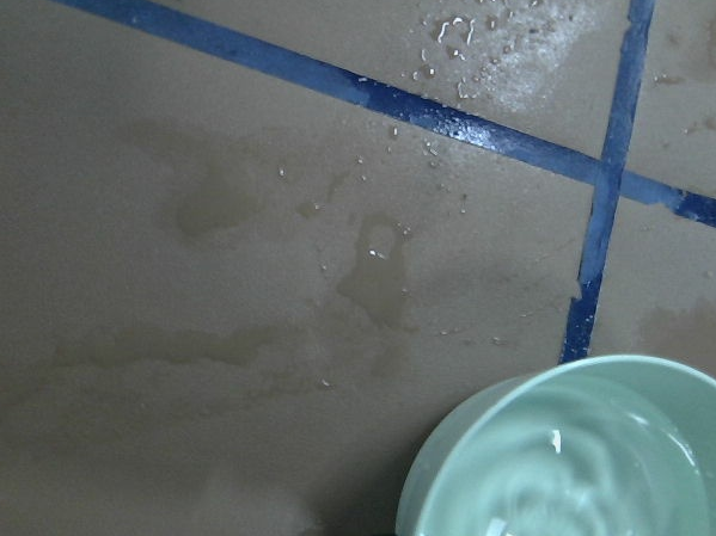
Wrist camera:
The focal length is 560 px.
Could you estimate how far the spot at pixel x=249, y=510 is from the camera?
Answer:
16.3 centimetres
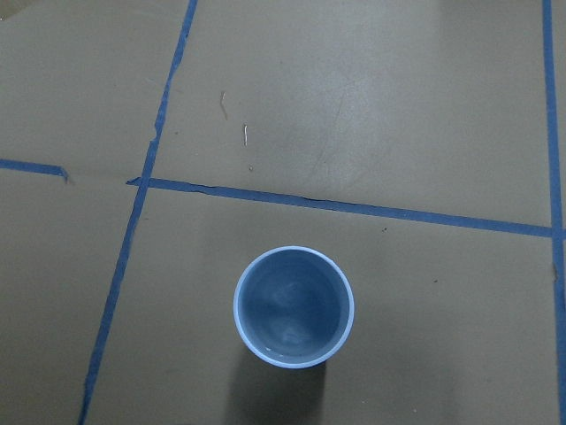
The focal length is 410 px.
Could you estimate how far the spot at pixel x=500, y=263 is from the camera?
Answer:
37.6 centimetres
